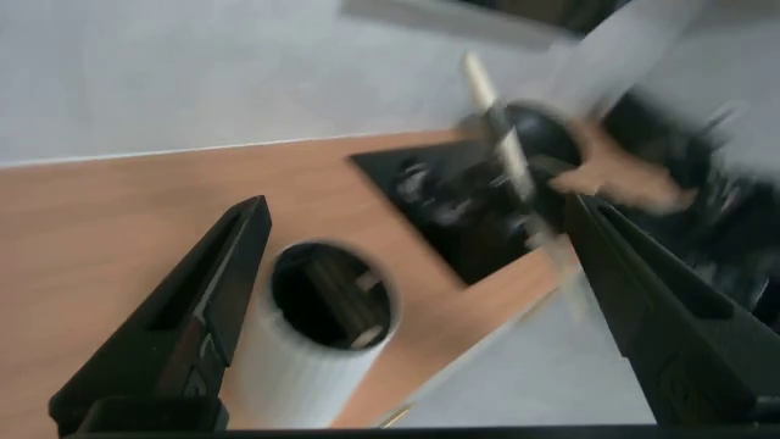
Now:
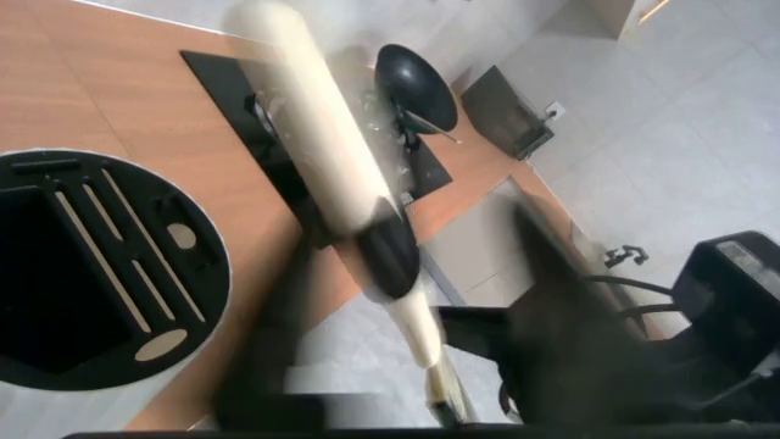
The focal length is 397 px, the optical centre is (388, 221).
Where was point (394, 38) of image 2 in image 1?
[512, 95]
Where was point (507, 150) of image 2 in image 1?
[669, 165]
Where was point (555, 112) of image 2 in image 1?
[725, 111]
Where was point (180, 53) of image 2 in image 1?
[351, 156]
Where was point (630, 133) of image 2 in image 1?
out of view
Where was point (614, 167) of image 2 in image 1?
out of view
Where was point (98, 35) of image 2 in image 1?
[303, 160]
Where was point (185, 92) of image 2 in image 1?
[357, 183]
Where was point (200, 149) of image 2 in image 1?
[371, 222]
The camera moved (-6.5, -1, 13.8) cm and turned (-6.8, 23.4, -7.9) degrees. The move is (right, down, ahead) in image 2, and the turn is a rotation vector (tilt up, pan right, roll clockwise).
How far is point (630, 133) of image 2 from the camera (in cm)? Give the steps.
Same point in image 1: out of view, so can't triangulate
Depth ≈ 168.2 cm
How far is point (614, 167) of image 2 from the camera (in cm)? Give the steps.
Same point in image 1: out of view, so can't triangulate
Depth ≈ 173.5 cm
